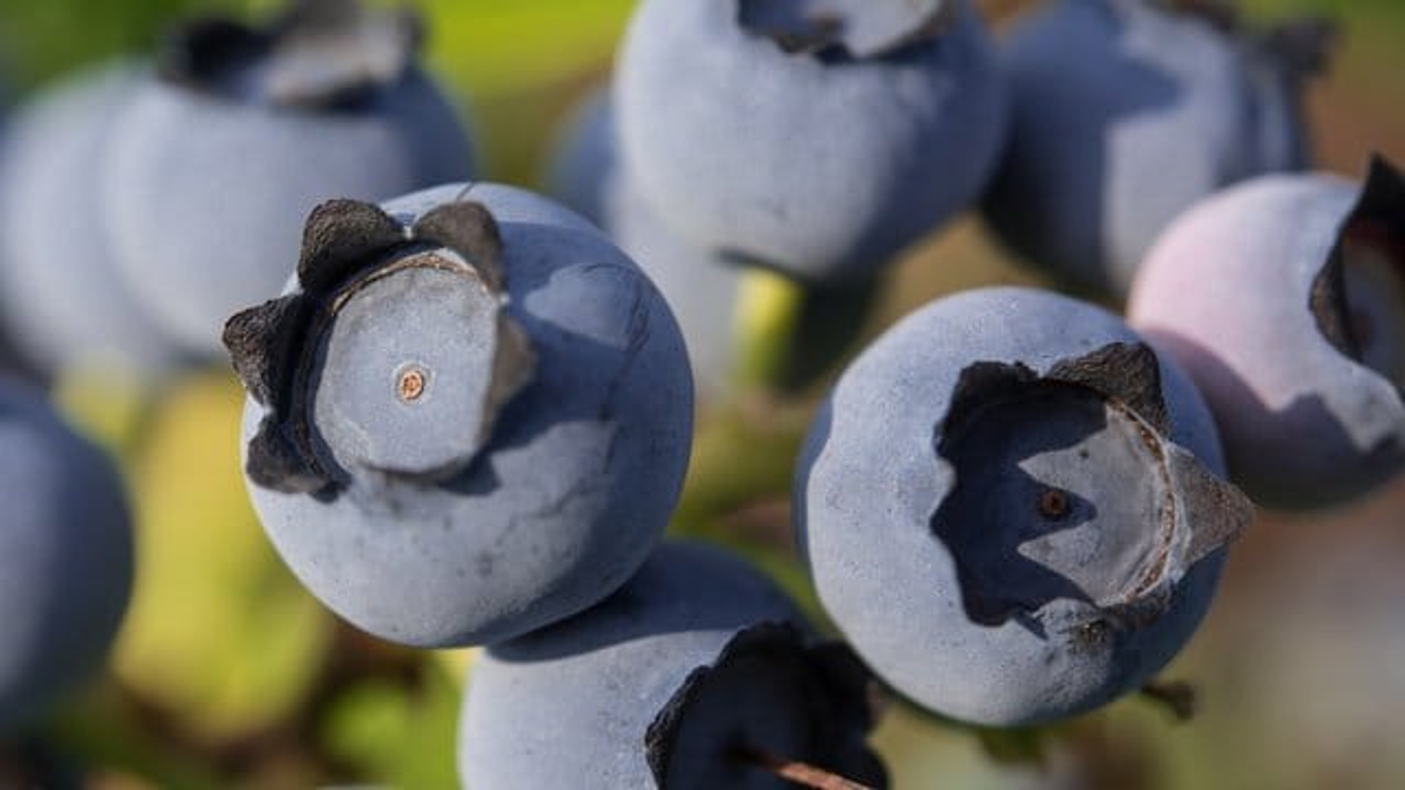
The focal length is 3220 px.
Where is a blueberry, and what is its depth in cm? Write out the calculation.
Position in the image: (464, 413)
Endpoints: (402, 198), (521, 633)
Size in pixels = √((521 - 402)² + (633 - 198)²) = 451 px
Actual size ≈ 1.5 cm
Distance = focal length × actual size / size in pixels = 3220 × 1.5 / 451 = 10.7 cm
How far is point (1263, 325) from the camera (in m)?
0.120
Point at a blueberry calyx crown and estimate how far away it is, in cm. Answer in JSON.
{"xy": [1061, 483], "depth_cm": 10.9}
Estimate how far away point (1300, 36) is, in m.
0.139
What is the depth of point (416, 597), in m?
0.106
